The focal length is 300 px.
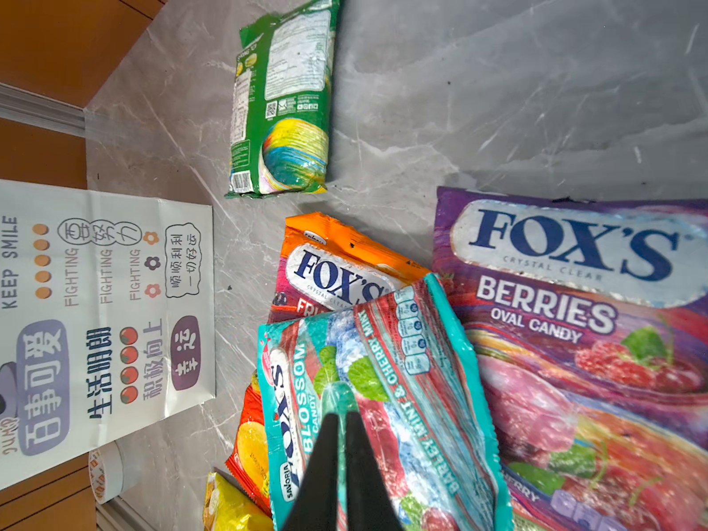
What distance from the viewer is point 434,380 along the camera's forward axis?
0.490 feet

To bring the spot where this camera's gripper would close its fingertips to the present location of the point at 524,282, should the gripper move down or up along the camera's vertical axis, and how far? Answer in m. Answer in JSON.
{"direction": "up", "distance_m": 0.041}

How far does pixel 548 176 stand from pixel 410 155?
8.3 cm

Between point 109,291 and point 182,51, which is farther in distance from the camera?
point 182,51

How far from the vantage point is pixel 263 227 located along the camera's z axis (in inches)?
11.42

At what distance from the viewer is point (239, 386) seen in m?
0.316

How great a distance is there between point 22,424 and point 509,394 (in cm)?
32.0

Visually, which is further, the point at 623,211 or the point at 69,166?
the point at 69,166

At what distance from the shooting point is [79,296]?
0.742 ft

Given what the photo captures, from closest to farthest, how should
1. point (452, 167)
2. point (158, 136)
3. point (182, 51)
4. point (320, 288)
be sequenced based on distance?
point (452, 167)
point (320, 288)
point (182, 51)
point (158, 136)

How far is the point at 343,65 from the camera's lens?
235 mm

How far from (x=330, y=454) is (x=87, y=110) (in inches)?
31.79

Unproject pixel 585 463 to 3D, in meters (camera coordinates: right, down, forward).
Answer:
(0.098, 0.078, 0.133)

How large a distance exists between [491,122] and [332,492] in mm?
190

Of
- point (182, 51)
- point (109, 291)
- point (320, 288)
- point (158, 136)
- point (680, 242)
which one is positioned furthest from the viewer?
point (158, 136)

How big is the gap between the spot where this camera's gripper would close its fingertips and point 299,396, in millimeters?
99

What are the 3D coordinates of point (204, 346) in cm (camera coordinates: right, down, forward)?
(-16.5, 8.3, 32.3)

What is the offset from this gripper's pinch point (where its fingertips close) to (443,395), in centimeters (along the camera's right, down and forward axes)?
(4.8, 1.1, 5.2)

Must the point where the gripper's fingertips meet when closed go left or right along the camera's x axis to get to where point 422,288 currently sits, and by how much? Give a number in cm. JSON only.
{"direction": "right", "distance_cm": 4.2}

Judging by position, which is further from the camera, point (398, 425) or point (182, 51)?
point (182, 51)

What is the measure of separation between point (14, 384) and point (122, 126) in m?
0.438

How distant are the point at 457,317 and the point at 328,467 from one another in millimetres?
110

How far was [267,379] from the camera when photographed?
8.10 inches

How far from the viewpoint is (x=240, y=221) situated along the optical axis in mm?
310

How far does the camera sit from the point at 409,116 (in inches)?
8.13

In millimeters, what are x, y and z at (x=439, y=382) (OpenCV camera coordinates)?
(41, 53, 149)

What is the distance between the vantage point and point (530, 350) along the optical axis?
0.470ft
